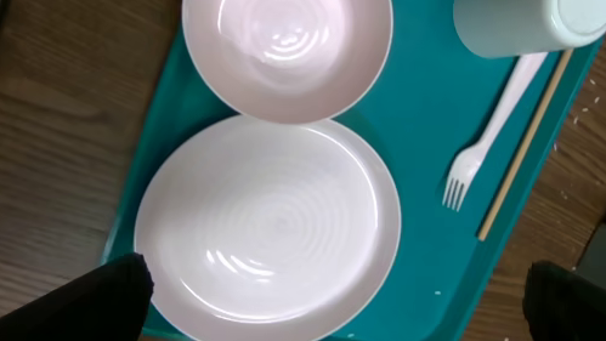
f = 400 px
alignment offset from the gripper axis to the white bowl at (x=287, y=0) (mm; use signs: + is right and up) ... [-33, +39]
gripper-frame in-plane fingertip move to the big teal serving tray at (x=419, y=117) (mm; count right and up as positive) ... [+63, -50]
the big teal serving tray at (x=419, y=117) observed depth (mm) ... 309
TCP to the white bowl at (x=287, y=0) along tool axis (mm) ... 198
